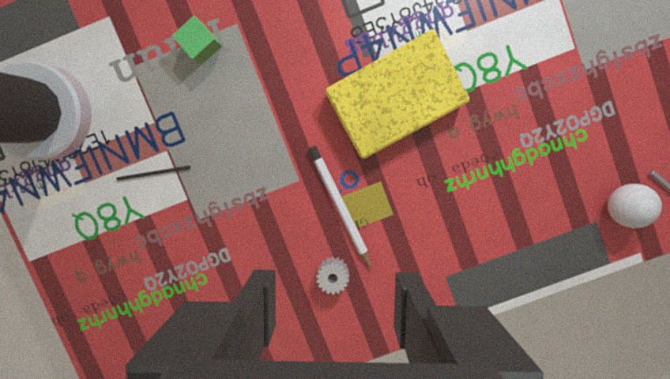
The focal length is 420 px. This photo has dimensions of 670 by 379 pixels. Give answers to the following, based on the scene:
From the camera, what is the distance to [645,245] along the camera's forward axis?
15.97 inches

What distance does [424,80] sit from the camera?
367mm

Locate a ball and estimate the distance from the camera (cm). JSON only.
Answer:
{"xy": [634, 205], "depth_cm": 36.5}

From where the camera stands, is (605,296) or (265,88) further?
(605,296)

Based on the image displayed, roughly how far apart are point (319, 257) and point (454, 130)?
0.177 metres

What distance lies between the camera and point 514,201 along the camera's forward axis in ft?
1.322

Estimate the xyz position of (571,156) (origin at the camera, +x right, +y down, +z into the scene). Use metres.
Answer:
(0.223, -0.031, 0.397)

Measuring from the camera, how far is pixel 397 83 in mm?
367

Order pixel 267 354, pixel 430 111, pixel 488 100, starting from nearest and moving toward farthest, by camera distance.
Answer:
pixel 430 111 → pixel 488 100 → pixel 267 354

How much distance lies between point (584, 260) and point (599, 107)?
146 mm

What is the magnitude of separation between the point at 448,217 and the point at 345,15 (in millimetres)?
213

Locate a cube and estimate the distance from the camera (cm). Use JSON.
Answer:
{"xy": [197, 40], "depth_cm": 36.6}

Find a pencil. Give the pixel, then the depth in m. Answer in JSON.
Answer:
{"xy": [339, 203], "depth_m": 0.398}

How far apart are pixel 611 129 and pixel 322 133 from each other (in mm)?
270

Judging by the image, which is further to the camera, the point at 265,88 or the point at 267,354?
the point at 267,354

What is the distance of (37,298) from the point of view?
4.395ft

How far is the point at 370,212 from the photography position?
406mm

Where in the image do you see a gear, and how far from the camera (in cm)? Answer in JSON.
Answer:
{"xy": [330, 280], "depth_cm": 39.9}

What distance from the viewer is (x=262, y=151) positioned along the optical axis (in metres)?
0.401

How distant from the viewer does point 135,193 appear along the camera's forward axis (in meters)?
0.407

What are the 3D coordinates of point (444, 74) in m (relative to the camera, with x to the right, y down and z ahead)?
(0.095, -0.100, 0.366)

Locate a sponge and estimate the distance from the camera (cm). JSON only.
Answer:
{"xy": [397, 94], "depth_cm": 36.8}
